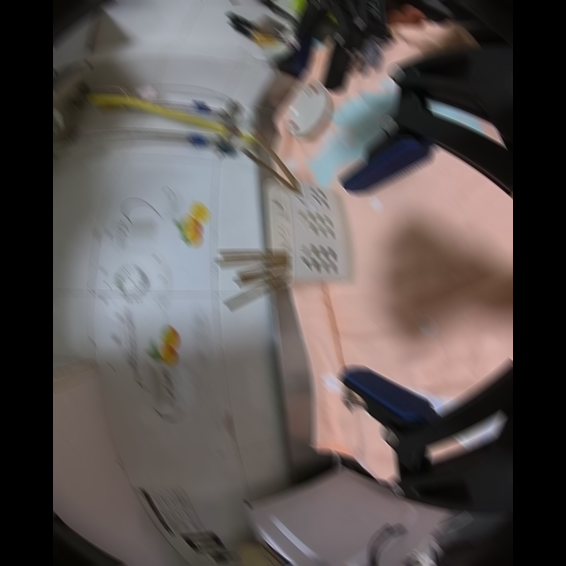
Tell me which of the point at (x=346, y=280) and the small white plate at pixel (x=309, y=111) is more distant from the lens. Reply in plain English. The small white plate at pixel (x=309, y=111) is further.
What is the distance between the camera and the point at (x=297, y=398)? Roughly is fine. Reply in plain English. It's roughly 397 millimetres from the lens.
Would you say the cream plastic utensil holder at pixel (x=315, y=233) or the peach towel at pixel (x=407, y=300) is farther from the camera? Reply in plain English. The cream plastic utensil holder is the farther one.
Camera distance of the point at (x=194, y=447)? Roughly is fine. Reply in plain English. Looks like 298 millimetres.
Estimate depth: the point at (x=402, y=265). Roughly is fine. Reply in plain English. That's 299 millimetres.
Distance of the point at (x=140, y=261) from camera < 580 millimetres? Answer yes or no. Yes.
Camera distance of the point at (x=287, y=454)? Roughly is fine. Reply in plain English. Depth: 367 millimetres.
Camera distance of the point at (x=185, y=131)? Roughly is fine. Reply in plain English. Its depth is about 447 millimetres.
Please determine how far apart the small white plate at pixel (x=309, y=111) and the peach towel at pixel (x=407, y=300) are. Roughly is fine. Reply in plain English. The distance is about 556 millimetres.
